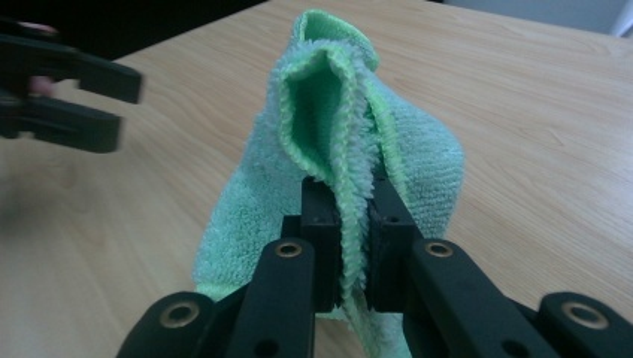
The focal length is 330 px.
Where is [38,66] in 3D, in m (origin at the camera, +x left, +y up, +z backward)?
(0.171, 0.070, -0.199)

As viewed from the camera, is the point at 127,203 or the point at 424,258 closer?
the point at 424,258

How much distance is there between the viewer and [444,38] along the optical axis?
383 mm

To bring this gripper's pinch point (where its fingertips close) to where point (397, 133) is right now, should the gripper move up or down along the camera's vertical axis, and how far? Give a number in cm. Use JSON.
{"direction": "up", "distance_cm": 2.5}

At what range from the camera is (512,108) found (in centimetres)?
27.6

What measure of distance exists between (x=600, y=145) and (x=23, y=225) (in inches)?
16.83

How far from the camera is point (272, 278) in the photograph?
0.063 meters

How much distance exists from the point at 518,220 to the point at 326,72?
16.8 cm

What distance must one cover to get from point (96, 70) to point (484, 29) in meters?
0.407

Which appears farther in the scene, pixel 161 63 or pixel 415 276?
pixel 161 63

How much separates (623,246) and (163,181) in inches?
11.90

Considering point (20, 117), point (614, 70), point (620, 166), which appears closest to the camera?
point (20, 117)

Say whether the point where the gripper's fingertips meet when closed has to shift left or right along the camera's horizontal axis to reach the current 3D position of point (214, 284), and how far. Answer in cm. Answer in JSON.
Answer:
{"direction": "left", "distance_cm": 5.5}

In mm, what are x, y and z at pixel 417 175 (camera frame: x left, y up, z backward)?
(-37, 2, -118)

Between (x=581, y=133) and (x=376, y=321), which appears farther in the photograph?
(x=581, y=133)

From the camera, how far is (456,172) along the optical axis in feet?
0.403

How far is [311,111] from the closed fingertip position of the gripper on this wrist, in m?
0.033

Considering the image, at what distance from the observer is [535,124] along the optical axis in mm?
257

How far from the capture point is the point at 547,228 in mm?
191

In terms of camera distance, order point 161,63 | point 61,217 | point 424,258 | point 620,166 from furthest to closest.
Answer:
1. point 161,63
2. point 61,217
3. point 620,166
4. point 424,258

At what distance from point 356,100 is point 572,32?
0.413 meters

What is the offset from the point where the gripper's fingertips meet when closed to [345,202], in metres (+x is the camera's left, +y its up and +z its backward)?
(0.001, 0.002, 0.025)

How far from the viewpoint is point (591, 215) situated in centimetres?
19.5

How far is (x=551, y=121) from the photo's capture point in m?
0.258

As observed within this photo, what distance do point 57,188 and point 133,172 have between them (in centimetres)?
6.2

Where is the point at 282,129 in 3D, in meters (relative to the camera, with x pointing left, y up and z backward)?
(0.010, 0.016, -0.101)

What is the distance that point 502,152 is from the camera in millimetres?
239
